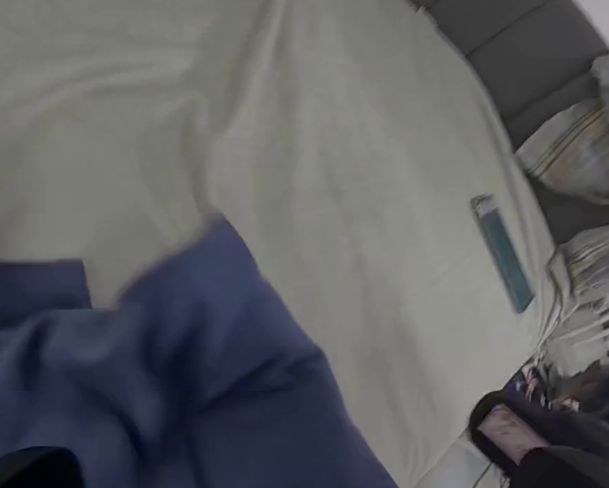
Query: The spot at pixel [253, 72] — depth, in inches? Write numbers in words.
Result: Twelve inches
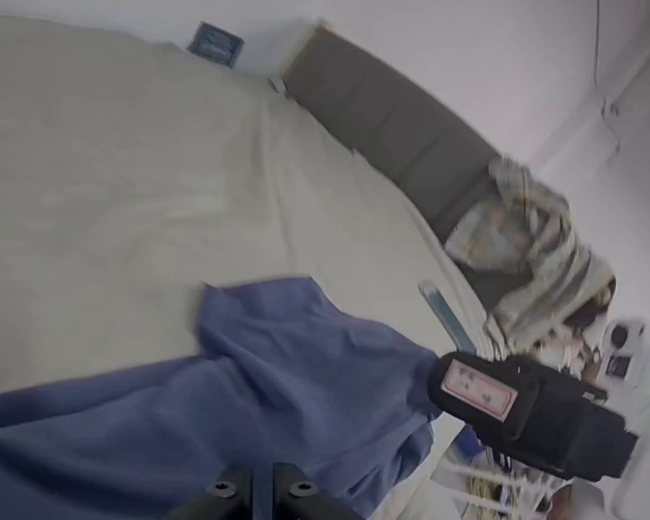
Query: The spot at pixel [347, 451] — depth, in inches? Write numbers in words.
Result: Eight inches
